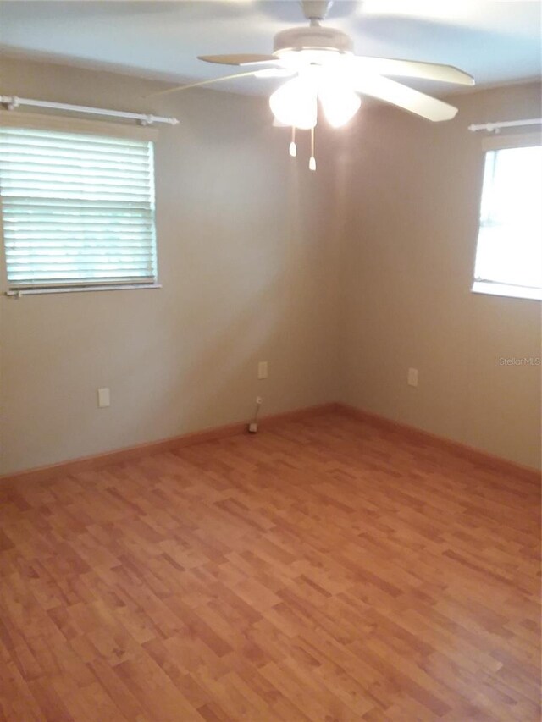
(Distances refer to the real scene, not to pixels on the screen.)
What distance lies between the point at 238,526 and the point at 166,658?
36.9 inches

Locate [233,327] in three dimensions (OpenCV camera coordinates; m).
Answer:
(-0.26, -0.23, 4.01)

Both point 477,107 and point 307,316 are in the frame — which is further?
point 307,316

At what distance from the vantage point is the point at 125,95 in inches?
130

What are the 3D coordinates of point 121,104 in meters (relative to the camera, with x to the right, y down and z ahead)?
(-0.84, -1.44, 3.30)

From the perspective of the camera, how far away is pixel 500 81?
128 inches

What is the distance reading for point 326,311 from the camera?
4.51 meters

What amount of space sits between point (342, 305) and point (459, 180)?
1.30 metres

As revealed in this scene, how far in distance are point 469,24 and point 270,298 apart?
7.21 feet

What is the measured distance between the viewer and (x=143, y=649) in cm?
206

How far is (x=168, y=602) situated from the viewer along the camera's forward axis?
2.33 m

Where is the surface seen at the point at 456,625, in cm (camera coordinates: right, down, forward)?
(70, 100, 222)

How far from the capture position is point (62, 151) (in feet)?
10.3

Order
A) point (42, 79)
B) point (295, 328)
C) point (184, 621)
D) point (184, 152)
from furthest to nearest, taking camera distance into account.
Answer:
1. point (295, 328)
2. point (184, 152)
3. point (42, 79)
4. point (184, 621)

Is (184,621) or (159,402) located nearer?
(184,621)

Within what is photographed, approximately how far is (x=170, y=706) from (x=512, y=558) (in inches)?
64.6

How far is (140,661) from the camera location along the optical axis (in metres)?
2.01

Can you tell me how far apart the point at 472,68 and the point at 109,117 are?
1.93 m

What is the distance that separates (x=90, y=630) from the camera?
216 cm

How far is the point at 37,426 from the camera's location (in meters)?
3.31

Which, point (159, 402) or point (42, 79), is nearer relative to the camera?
point (42, 79)

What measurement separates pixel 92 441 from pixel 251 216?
178 cm

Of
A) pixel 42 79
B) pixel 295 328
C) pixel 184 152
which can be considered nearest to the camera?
pixel 42 79
